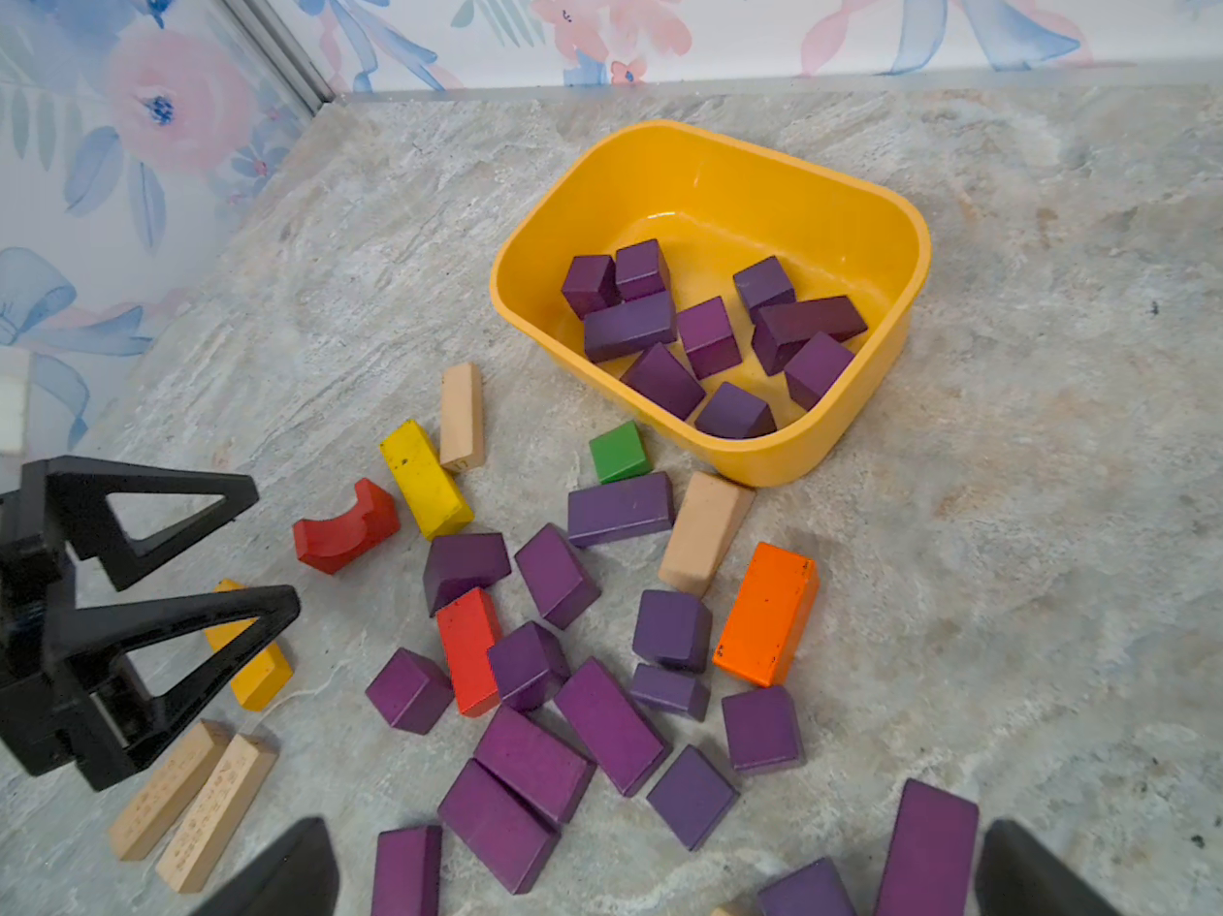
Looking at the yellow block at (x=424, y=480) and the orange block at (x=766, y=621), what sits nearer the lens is the orange block.
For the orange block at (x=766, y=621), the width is 3.5 centimetres.
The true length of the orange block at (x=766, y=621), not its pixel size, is 6.2 centimetres.
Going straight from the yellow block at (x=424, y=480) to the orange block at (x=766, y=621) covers 25.6 centimetres.
